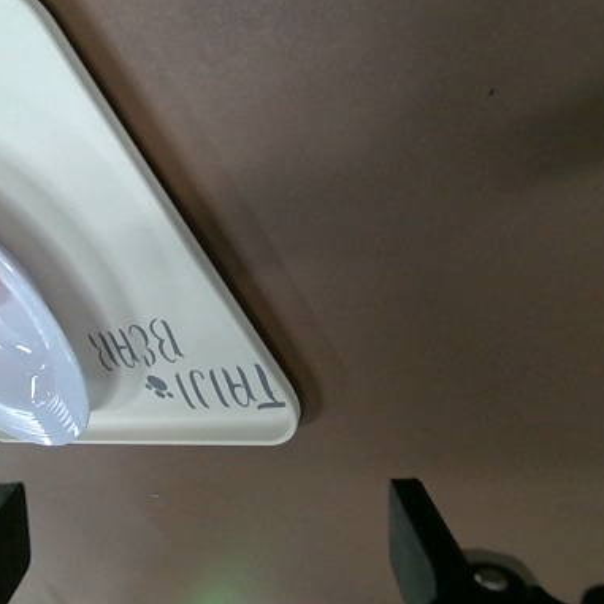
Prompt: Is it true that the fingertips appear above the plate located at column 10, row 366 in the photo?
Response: No.

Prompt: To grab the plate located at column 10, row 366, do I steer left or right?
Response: Hmm, left.

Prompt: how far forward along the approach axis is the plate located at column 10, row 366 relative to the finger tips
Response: Around 27.8 centimeters to go.

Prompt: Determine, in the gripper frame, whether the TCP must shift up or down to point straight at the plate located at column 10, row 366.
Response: Move the gripper down.

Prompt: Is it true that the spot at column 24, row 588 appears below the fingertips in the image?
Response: Yes.

